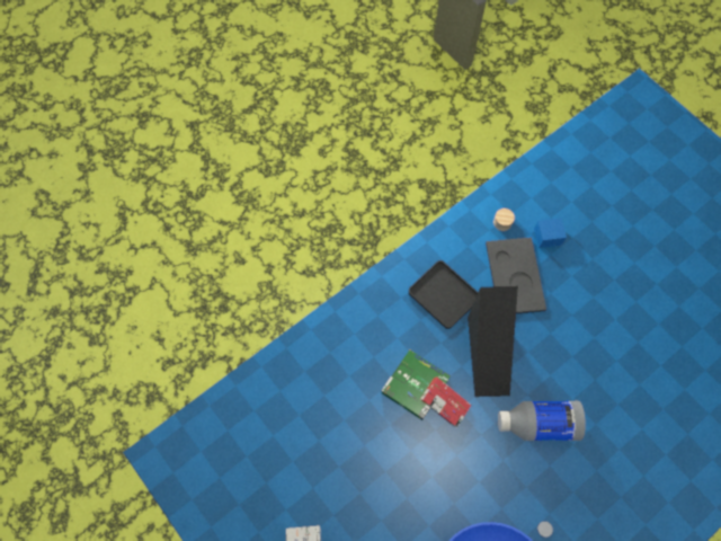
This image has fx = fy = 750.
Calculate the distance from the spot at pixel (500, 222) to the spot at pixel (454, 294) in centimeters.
15.0 cm
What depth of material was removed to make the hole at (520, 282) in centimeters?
0.4 cm
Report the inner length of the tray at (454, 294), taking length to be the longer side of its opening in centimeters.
9.1 cm
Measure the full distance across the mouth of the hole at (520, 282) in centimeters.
3.9 cm
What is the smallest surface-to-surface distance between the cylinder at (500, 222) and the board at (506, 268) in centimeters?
2.1 cm
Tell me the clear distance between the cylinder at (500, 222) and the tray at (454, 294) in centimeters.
11.5 cm
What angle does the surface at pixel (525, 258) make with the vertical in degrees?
90 degrees
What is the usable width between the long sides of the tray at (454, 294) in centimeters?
7.8 cm
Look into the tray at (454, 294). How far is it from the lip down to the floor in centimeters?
0.9 cm
